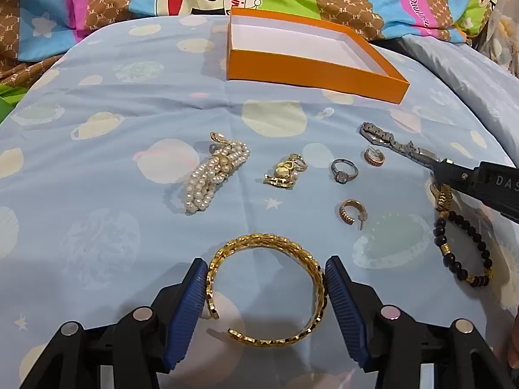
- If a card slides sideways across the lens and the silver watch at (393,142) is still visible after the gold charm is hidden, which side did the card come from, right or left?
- Left
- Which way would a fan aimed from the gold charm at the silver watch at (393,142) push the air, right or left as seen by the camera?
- Right
